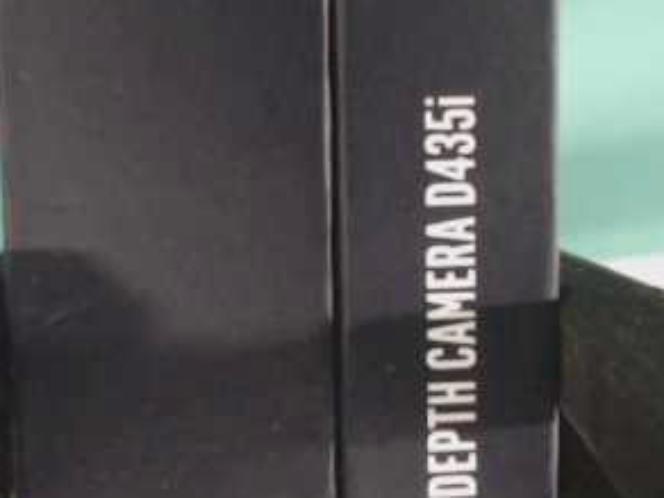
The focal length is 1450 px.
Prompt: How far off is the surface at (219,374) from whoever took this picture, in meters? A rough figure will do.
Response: 0.14 meters

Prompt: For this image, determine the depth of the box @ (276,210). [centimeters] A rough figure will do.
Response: 13 centimeters

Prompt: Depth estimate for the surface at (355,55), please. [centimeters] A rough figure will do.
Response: 13 centimeters

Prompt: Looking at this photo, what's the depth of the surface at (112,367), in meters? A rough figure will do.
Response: 0.14 meters

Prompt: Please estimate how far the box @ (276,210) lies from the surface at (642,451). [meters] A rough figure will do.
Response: 0.04 meters

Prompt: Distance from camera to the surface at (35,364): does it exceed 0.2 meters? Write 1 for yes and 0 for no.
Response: 0

